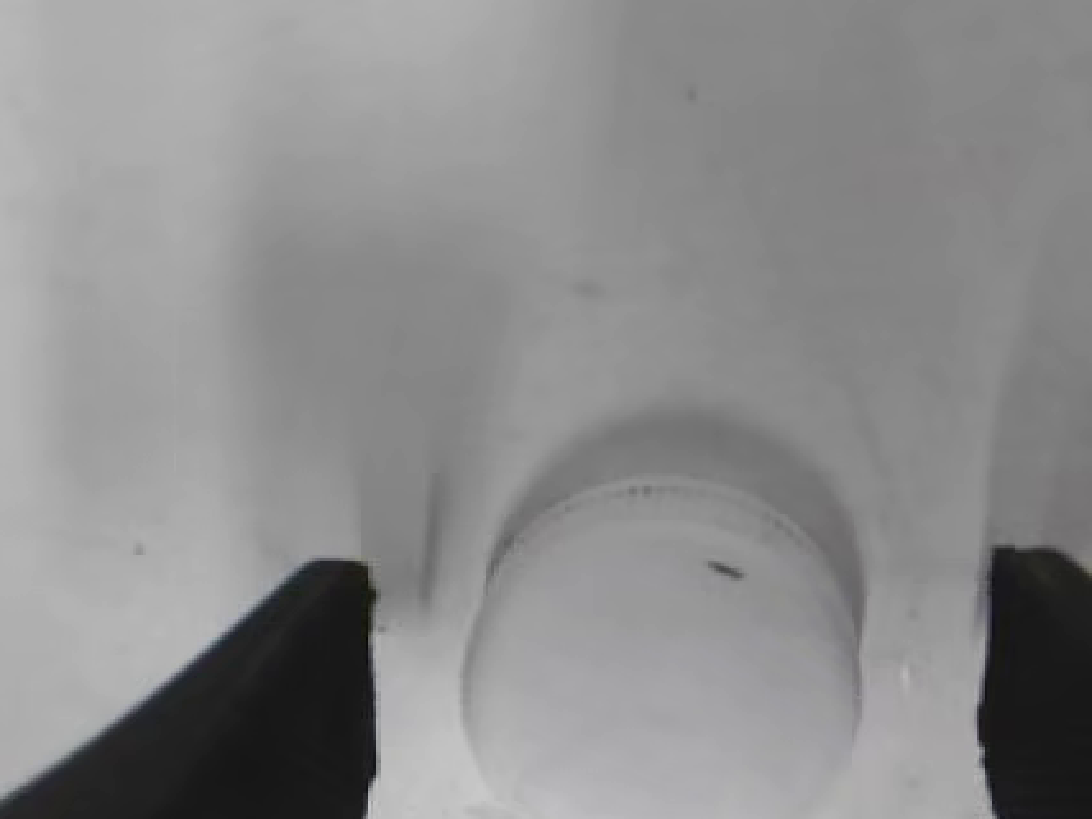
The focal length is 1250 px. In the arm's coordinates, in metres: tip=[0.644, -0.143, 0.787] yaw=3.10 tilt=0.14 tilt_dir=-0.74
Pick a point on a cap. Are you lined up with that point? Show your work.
Cap: at (666, 671)
Spot straight below the gripper: (682, 641)
Offset right in the picture ~ -0.002 m
Offset up in the picture ~ -0.003 m
Picture right, in the arm's axes = (cos(yaw), sin(yaw)) = (cos(3.10), sin(3.10)) = (-0.999, 0.042)
Picture up, in the arm's axes = (-sin(yaw), cos(yaw)) = (-0.042, -0.999)
Move = offset right * picture right + offset up * picture up = -0.002 * (-0.999, 0.042) + (-0.003) * (-0.042, -0.999) = (0.002, 0.003) m
New position = tip + move = (0.644, -0.143) + (0.002, 0.003) = (0.646, -0.140) m
Length of the move = sqrt(0.002**2 + 0.003**2) = 0.004 m
Lined up (within 0.02 m)? 0.004 < 0.02, so yes
